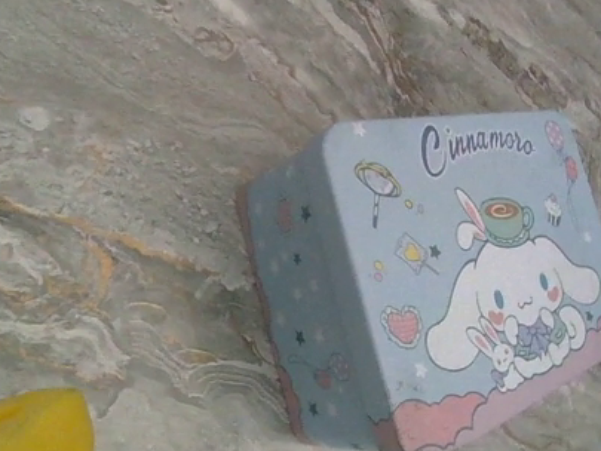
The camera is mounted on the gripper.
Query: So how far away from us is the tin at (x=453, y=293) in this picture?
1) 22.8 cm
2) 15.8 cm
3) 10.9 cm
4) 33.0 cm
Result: 1)
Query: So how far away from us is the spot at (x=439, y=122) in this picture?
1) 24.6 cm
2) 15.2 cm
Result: 1)
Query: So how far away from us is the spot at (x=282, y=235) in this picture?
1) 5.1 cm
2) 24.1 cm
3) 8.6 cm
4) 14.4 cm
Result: 2)
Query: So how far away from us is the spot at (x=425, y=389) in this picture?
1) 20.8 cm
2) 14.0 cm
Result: 1)
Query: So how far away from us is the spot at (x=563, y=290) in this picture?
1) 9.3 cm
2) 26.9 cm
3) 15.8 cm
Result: 2)
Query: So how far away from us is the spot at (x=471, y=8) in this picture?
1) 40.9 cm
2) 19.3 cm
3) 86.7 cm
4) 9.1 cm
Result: 1)
